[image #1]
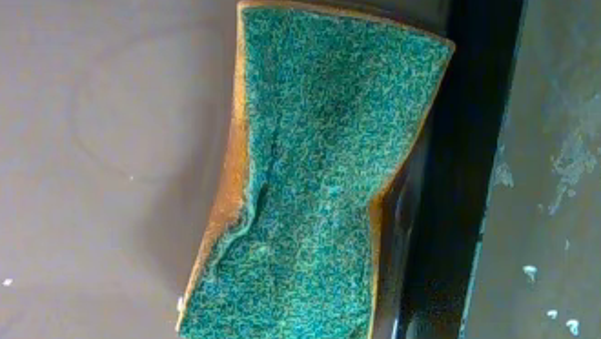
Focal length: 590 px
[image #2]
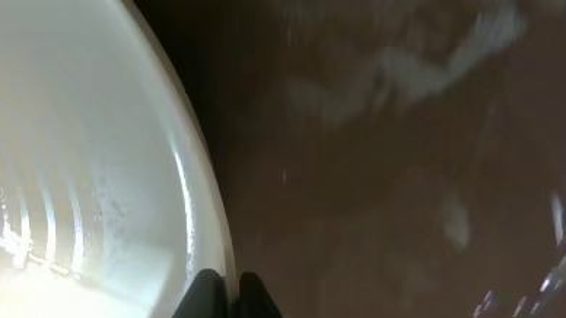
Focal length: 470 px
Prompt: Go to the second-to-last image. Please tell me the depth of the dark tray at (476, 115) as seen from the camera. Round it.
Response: Around 0.15 meters.

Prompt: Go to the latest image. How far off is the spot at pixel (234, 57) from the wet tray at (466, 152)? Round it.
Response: Approximately 0.05 meters.

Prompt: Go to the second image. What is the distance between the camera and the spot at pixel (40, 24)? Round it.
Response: It's roughly 0.09 meters from the lens.

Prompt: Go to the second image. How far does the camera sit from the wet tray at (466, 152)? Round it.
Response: That's 0.09 meters.

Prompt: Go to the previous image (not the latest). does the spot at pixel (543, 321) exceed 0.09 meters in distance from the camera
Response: yes

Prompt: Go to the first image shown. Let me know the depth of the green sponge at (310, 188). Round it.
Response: I'd estimate 0.14 meters.

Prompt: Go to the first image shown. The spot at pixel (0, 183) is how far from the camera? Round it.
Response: That's 0.18 meters.

